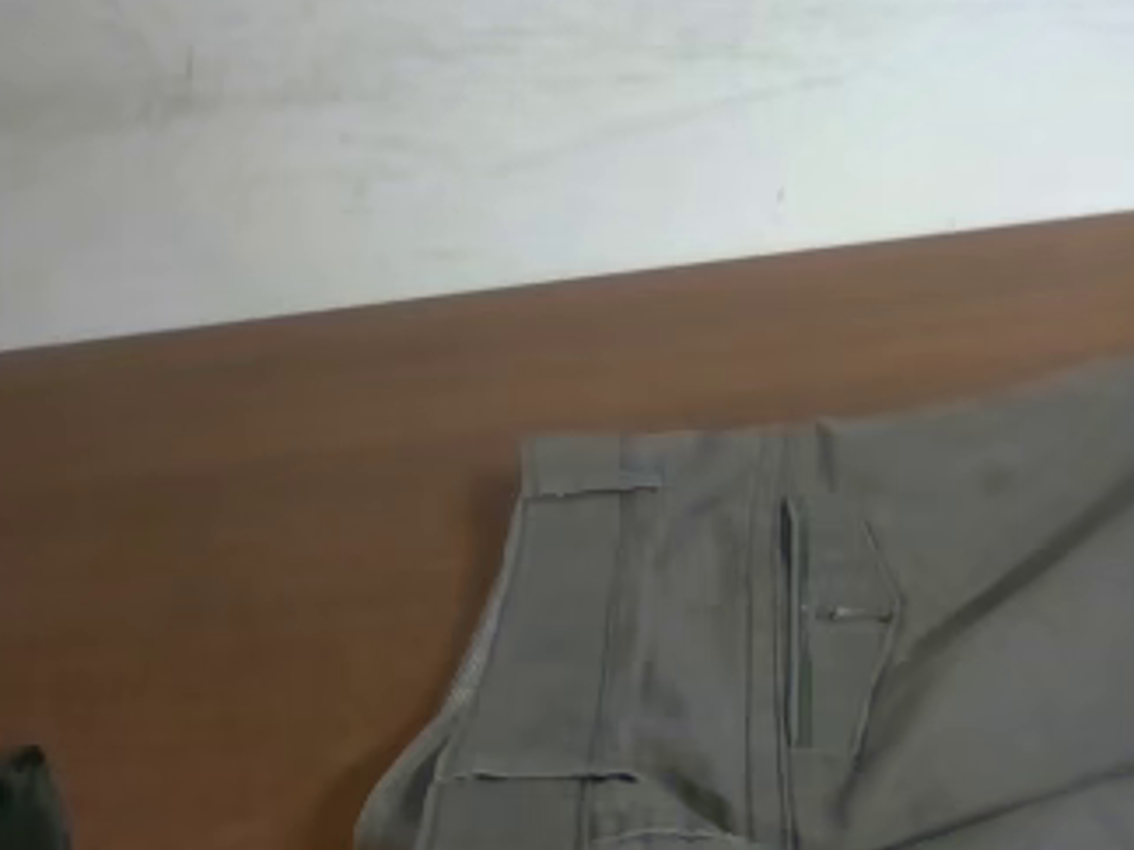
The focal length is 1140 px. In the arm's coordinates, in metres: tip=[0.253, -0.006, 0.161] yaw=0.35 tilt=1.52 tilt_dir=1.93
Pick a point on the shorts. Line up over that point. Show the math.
Shorts: pixel (901, 711)
Spot straight below the gripper: below the image
Error right in the image ≈ 0.066 m
Error up in the image ≈ 0.181 m
Image right, in the arm's axes = (cos(yaw), sin(yaw)) = (cos(0.35), sin(0.35)) = (0.939, 0.343)
Image up, in the arm's axes = (-sin(yaw), cos(yaw)) = (-0.343, 0.939)
Move = error right · image right + error up · image up = 0.066 · (0.939, 0.343) + 0.181 · (-0.343, 0.939) = (0.000, 0.193) m
Goal = tip + move = (0.253, -0.006) + (0.000, 0.193) = (0.253, 0.187) m
Distance to move = √(0.000² + 0.193²) = 0.193 m
Lined up before the move (within 0.02 m)? 0.193 ≥ 0.02, so no
